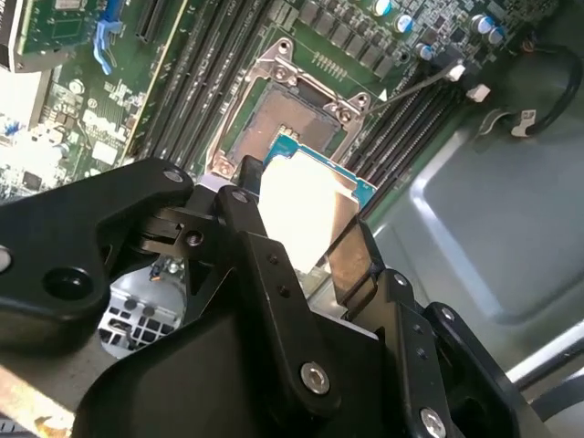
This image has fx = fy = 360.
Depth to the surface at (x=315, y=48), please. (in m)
0.202m from the camera.
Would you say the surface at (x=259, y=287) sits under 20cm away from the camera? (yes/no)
Yes.
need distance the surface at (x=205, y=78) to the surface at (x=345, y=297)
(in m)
About 0.150m apart.
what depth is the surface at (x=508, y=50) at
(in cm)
Roughly 20.6cm from the viewpoint.
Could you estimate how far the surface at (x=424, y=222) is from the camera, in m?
The depth is 0.221m.
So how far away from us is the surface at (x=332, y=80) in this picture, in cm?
It's about 21.2cm away.
